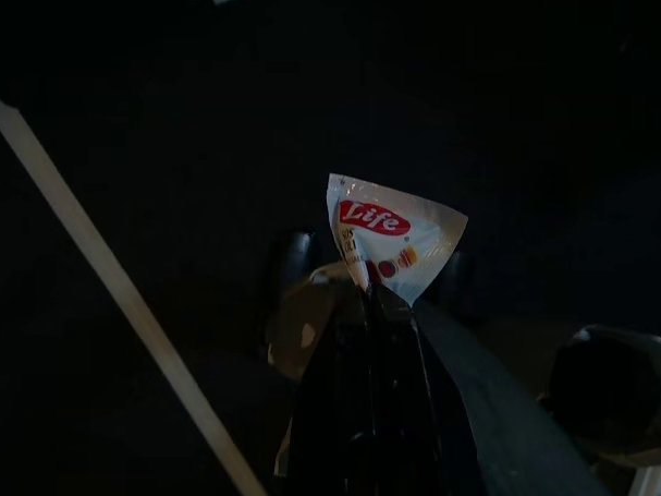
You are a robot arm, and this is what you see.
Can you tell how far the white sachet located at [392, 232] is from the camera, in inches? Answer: 4.9
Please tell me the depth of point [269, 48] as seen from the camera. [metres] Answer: 0.546
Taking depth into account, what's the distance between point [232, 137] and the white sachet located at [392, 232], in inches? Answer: 18.6
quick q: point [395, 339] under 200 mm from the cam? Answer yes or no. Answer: yes
